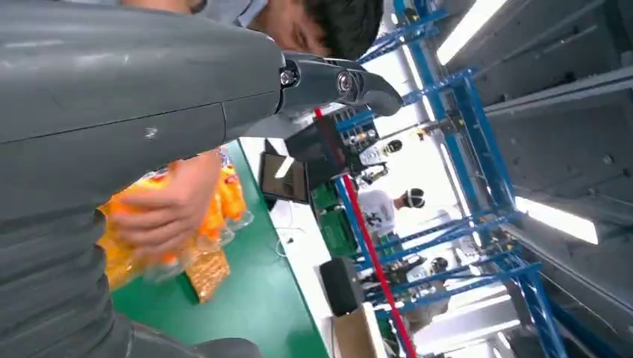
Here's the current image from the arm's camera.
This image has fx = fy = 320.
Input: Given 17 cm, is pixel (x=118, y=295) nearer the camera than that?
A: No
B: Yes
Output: A
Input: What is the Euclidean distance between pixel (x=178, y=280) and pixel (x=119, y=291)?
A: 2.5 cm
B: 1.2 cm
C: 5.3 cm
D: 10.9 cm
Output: D
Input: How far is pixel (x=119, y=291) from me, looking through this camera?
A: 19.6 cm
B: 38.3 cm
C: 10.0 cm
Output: B
